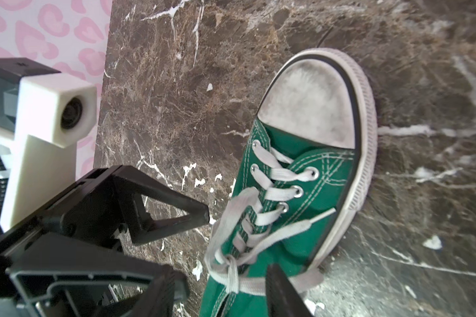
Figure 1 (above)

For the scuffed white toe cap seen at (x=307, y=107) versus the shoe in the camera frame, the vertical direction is up.
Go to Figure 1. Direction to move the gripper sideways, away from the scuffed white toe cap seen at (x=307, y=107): left.
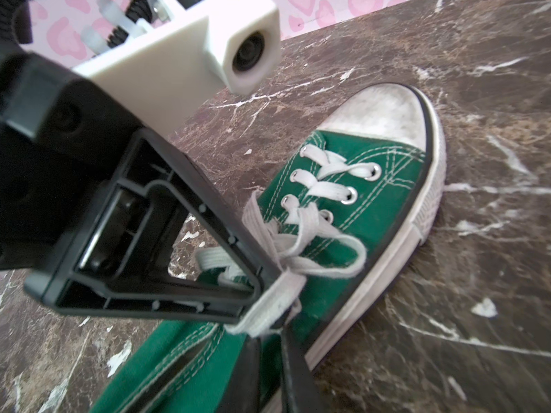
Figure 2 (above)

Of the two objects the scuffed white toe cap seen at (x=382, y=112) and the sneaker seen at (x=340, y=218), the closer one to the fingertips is the sneaker.
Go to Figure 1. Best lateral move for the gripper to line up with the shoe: right.
